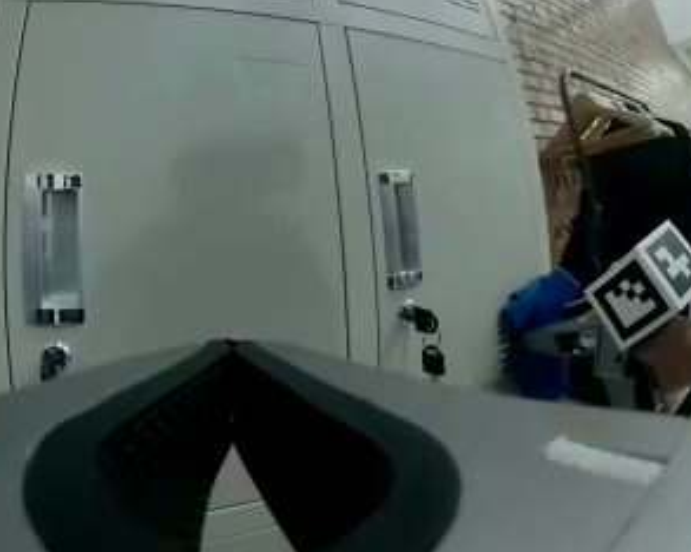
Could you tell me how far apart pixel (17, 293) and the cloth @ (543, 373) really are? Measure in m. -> The vector from pixel (17, 293) to the cloth @ (543, 373) has a length of 0.509 m.
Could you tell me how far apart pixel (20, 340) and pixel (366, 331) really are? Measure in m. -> The vector from pixel (20, 340) to pixel (366, 331) has a length of 0.272 m.
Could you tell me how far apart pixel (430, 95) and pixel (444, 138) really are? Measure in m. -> The vector from pixel (430, 95) to pixel (444, 138) has a length of 0.048 m.
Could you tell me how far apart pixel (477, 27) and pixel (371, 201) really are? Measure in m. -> The vector from pixel (477, 27) to pixel (371, 201) has a length of 0.313 m.
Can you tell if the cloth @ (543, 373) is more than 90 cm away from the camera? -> Nope
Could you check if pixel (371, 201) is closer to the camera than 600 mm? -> Yep
